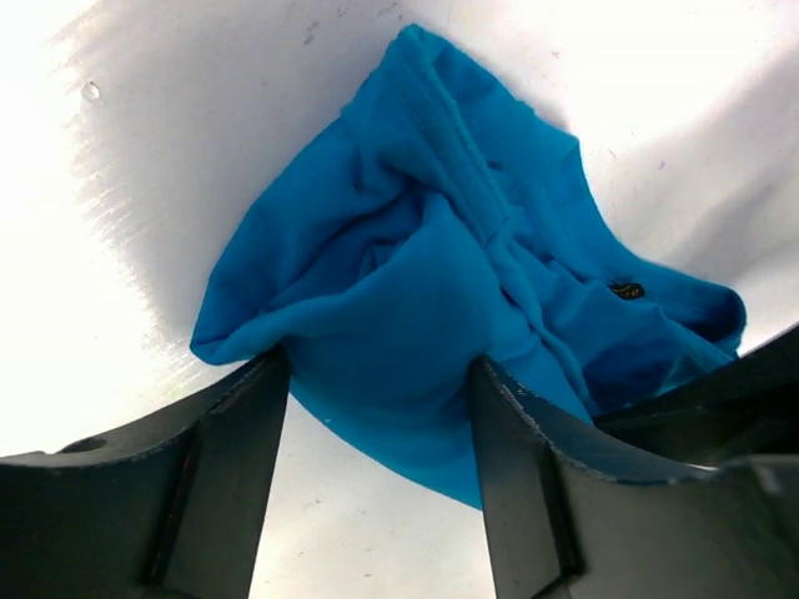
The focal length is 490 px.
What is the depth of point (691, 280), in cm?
20.7
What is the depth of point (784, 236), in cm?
23.6
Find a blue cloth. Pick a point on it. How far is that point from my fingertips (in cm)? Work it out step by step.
Where the fingertips would meet: at (378, 360), depth: about 14.9 cm
Blue cloth: at (412, 287), depth: about 13.2 cm
Forward = object depth - fingertip depth = 13.2 - 14.9 = -1.7 cm
Right of the fingertips: about 1.0 cm
Down from the fingertips: about -2.2 cm
Distance = sqrt(forward^2 + right^2 + down^2) = sqrt((-1.7)^2 + 1.0^2 + (-2.2)^2) = 3.0 cm
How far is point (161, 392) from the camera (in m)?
0.157
